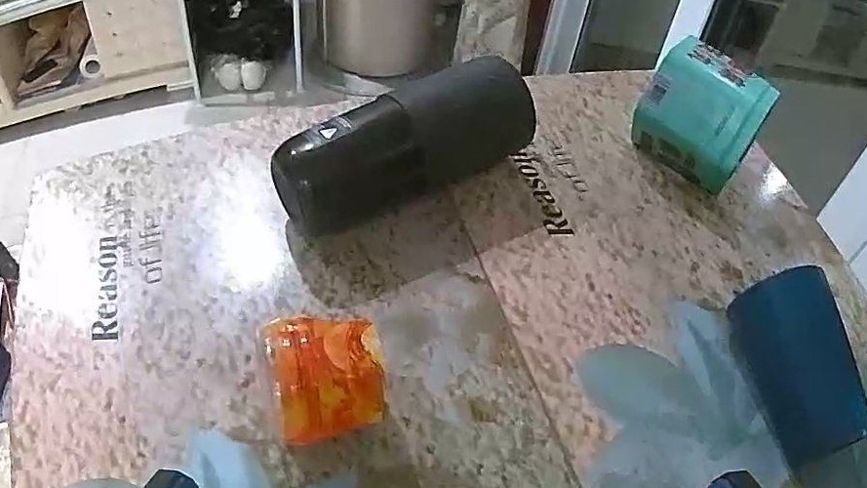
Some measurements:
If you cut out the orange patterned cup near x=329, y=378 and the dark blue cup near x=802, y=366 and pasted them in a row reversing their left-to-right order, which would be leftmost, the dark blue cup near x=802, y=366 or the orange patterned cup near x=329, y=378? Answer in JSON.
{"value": "the dark blue cup"}
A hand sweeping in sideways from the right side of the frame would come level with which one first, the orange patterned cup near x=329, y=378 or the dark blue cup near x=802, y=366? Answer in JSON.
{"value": "the dark blue cup"}
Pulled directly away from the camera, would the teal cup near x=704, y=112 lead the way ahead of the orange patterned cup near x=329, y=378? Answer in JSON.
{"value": "yes"}
